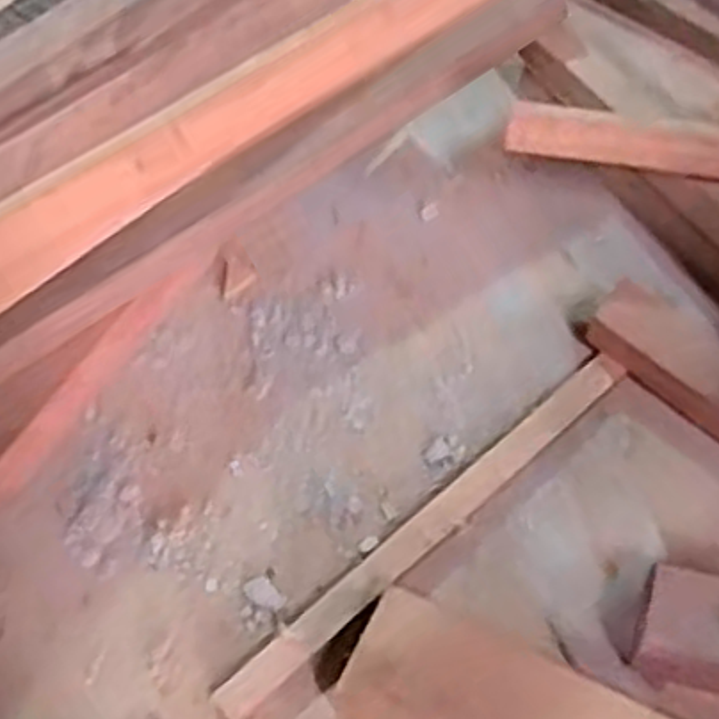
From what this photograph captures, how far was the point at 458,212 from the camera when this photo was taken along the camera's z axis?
865 mm

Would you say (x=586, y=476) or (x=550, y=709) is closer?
(x=550, y=709)

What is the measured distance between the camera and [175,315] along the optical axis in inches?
32.01

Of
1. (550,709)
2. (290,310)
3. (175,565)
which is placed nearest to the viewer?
(550,709)

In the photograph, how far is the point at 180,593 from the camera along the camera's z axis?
27.78 inches

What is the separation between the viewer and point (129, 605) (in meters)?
0.702

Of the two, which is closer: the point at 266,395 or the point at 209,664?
the point at 209,664

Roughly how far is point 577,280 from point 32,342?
40.5cm

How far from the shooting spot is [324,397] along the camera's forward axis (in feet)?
2.573

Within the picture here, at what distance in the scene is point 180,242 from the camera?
2.498ft

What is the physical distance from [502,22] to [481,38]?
19 mm

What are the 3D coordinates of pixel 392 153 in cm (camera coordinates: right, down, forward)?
(2.7, -16.9, 89.8)

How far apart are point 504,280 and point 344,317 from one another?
129mm

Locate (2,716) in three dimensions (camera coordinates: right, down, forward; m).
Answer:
(-0.219, 0.220, 0.665)

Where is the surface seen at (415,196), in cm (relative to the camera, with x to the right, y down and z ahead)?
(4.5, -13.1, 87.3)

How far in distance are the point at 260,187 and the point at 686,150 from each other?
0.306m

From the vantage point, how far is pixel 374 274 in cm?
83.6

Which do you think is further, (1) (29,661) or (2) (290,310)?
(2) (290,310)

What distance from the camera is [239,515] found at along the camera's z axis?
0.736 metres

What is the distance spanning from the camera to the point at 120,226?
2.398ft

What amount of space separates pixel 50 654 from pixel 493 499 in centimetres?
30.5

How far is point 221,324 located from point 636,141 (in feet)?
1.086

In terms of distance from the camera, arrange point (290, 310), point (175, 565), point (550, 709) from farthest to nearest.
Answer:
1. point (290, 310)
2. point (175, 565)
3. point (550, 709)
